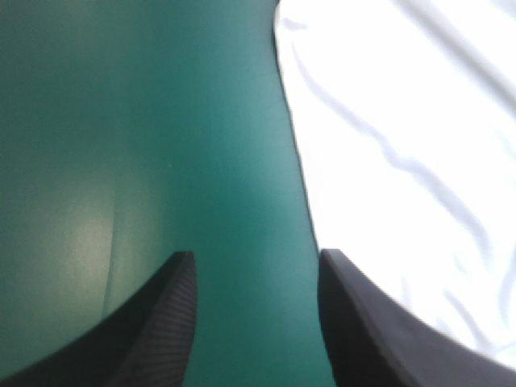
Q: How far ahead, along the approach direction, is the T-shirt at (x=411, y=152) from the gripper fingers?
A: around 17.6 centimetres
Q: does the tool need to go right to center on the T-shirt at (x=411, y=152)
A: yes
